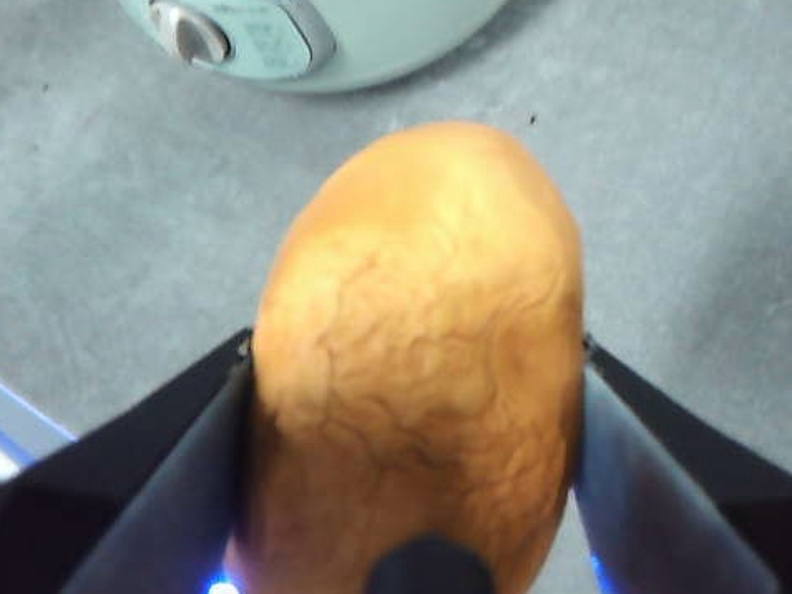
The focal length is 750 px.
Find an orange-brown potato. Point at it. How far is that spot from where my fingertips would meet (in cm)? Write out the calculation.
Where the fingertips would meet: at (419, 345), depth ≈ 13.4 cm
Orange-brown potato: at (415, 345), depth ≈ 9.5 cm
Ahead = object depth − fingertip depth = 9.5 − 13.4 = -3.9 cm
Right of the fingertips ≈ 0.0 cm
Down from the fingertips ≈ -0.8 cm
Straight-line distance = √(ahead² + right² + down²) = √((-3.9)² + 0.0² + (-0.8)²) = 4.0 cm
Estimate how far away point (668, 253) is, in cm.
35.3
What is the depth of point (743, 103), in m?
0.37
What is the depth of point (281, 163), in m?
0.41
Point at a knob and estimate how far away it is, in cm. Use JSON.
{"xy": [186, 34], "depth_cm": 34.6}
